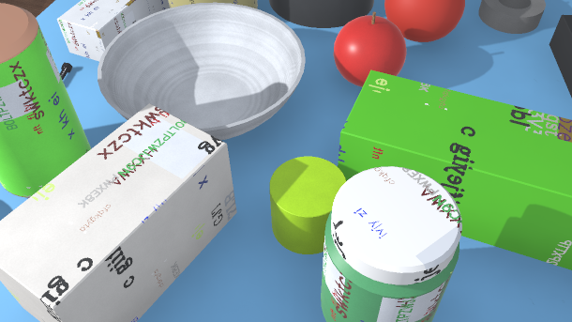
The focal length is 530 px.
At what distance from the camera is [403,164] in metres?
0.33

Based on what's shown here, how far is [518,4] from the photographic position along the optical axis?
0.54 metres

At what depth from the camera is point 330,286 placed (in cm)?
28.4

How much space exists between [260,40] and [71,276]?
10.67 inches

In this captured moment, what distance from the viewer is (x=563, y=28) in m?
0.47

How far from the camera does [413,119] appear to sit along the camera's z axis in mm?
342

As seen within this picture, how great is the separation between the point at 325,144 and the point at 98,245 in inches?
7.86

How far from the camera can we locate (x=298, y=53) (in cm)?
42.8

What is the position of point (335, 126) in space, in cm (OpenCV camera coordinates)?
(4.0, -2.8, 43.4)

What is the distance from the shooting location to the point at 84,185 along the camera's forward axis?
0.30 m

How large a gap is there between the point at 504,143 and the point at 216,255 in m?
0.20

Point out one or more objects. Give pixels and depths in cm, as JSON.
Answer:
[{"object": "box", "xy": [113, 229], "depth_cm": 28.4}]

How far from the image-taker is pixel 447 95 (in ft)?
1.17

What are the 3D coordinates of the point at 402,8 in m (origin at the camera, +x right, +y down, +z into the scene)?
(0.104, -0.135, 0.469)
